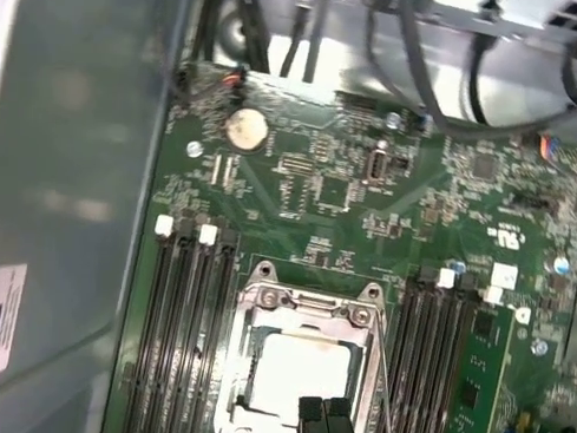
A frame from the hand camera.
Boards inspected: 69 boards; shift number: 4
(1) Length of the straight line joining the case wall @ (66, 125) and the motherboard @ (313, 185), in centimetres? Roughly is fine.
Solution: 13 centimetres
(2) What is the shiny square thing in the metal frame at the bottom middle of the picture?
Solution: It's a computer processor sitting in its socket.
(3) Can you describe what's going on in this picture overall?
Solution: This is a view down into an open computer case with a green circuit board inside. A processor in a metal frame sits near the bottom, with long dark memory slots on both sides of it. Dark cables run along the top, and a grey metal panel fills the left side.
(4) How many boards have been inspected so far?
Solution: So far, 69 boards have been inspected.
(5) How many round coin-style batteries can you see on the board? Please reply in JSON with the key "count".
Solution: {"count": 1}
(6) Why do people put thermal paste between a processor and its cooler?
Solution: It fills tiny air gaps so heat moves more easily from the processor into the cooler.
